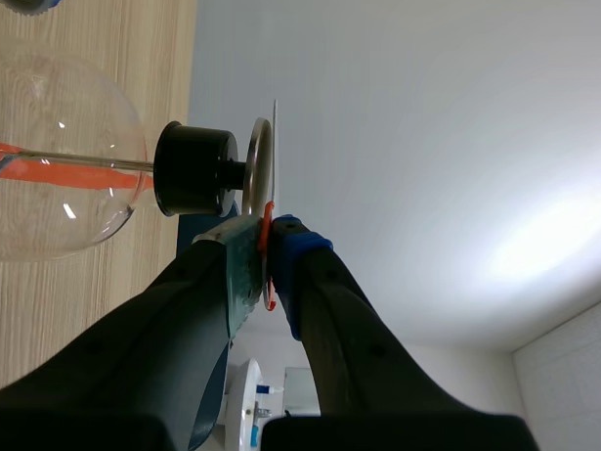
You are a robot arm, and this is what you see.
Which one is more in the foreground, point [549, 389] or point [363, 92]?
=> point [363, 92]
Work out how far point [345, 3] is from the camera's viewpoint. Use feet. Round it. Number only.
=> 3
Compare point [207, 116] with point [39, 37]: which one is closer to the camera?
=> point [39, 37]
